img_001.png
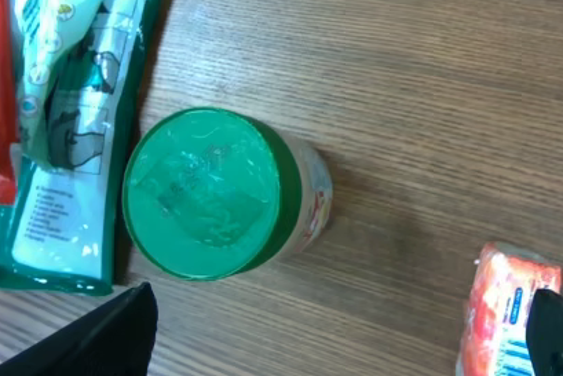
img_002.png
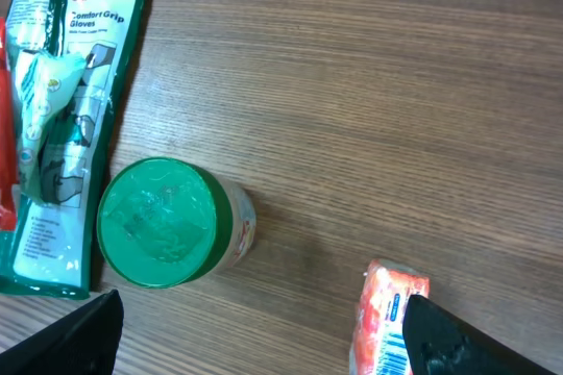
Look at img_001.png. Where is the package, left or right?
right
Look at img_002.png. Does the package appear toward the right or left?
right
